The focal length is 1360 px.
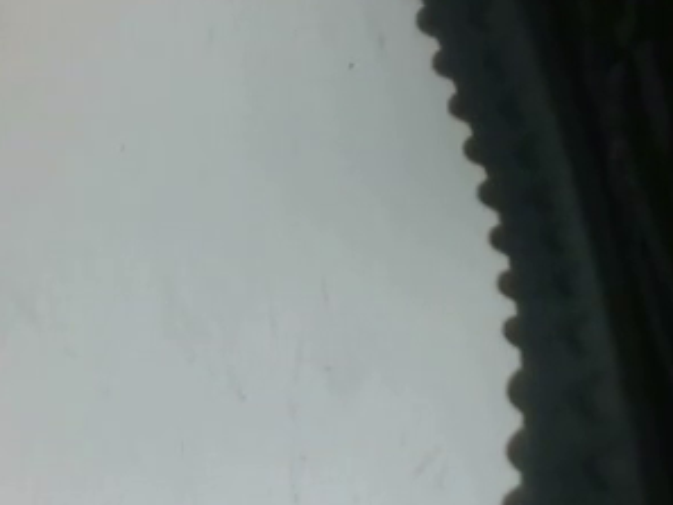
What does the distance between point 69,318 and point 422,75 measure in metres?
0.112

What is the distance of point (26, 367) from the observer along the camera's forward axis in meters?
0.311

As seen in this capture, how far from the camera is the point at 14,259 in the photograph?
1.016ft

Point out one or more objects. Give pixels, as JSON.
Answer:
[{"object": "toothed sole", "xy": [529, 467]}]

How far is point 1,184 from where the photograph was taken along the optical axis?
1.010 feet

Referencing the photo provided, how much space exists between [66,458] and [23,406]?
0.016 meters

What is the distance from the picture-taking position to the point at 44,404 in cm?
31.3

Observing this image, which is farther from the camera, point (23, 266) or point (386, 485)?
point (386, 485)

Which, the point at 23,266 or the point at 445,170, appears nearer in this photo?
the point at 23,266

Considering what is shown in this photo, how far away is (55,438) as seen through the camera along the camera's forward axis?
1.031ft

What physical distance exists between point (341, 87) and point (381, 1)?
0.080ft

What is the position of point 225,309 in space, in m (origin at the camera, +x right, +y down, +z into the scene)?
(-0.027, 0.014, 0.333)

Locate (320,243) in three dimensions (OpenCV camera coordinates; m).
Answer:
(-0.004, -0.002, 0.344)

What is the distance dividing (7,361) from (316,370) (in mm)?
79

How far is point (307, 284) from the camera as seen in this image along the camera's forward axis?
34.3 cm

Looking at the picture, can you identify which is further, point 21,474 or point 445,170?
point 445,170

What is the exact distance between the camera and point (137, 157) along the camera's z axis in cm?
32.2

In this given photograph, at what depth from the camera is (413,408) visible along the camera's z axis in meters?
0.357
